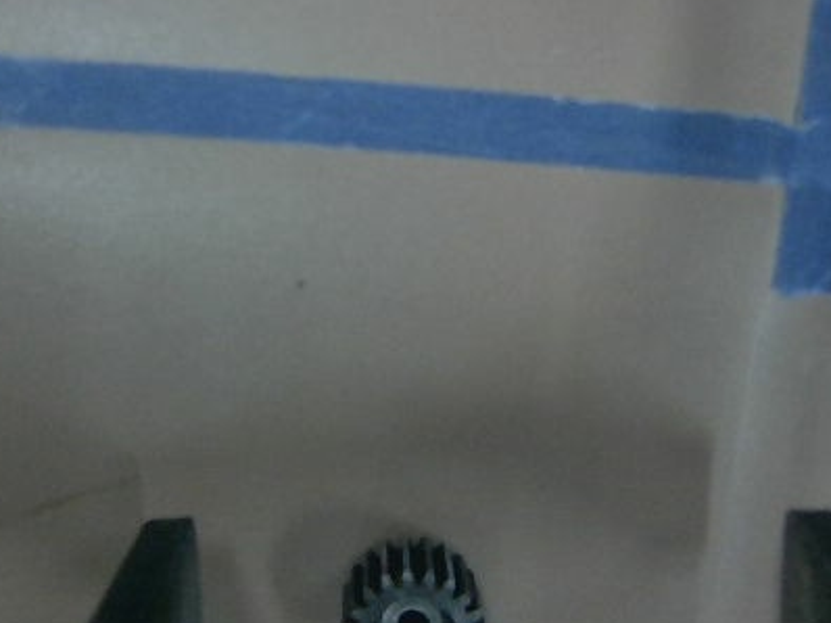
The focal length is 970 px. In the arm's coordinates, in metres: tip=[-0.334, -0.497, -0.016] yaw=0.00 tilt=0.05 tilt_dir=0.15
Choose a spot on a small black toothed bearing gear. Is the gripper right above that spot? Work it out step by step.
Small black toothed bearing gear: pixel (414, 621)
Going straight down, the gripper lands at: (483, 535)
Offset right in the image ≈ -0.012 m
Offset up in the image ≈ -0.007 m
Image right, in the arm's axes = (cos(yaw), sin(yaw)) = (cos(0.00), sin(0.00)) = (1.000, 0.000)
Image up, in the arm's axes = (-sin(yaw), cos(yaw)) = (0.000, 1.000)
Move = offset right · image right + offset up · image up = -0.012 · (1.000, 0.000) + (-0.007) · (0.000, 1.000) = (-0.012, -0.007) m
Goal = tip + move = (-0.334, -0.497) + (-0.012, -0.007) = (-0.346, -0.504) m
Distance to move = √((-0.012)² + (-0.007)²) = 0.014 m
Lined up (within 0.02 m)? 0.014 < 0.02, so yes
